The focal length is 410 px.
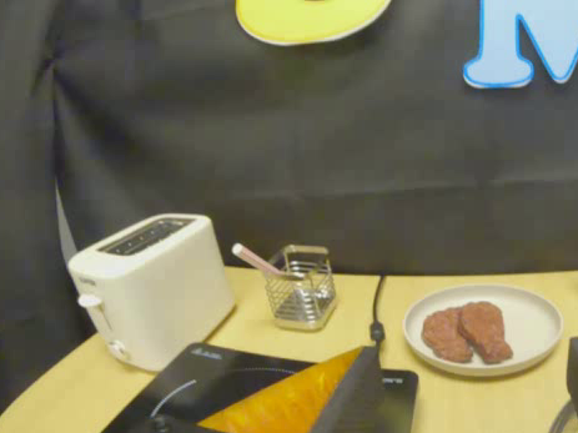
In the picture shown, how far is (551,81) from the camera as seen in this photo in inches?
19.72

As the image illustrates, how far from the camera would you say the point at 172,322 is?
519 mm

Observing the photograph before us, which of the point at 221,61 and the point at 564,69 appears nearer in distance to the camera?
the point at 564,69

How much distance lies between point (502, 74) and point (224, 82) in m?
0.496

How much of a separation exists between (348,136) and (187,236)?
32.1cm

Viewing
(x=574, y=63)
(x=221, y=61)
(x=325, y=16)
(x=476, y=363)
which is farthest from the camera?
(x=221, y=61)

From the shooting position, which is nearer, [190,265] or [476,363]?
[476,363]

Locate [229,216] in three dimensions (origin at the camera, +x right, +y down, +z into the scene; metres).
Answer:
(-0.120, 0.002, 0.787)

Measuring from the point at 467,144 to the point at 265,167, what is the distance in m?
0.360

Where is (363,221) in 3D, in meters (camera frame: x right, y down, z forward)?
(0.130, 0.010, 0.689)

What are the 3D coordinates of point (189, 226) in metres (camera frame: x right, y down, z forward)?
(-0.152, 0.019, 0.586)

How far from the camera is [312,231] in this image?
731 mm

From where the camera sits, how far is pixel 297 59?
25.48 inches

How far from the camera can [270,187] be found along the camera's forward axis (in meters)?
0.734

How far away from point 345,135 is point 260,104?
17.0 centimetres

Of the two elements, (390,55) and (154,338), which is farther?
(390,55)

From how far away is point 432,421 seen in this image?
1.143ft

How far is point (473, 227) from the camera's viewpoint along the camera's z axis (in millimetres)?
619

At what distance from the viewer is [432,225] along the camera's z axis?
0.645 metres

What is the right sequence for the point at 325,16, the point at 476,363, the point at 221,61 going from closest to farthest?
the point at 476,363 < the point at 325,16 < the point at 221,61

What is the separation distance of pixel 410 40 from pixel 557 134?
0.307 m

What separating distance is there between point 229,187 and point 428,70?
436 mm

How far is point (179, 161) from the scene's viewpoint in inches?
31.08
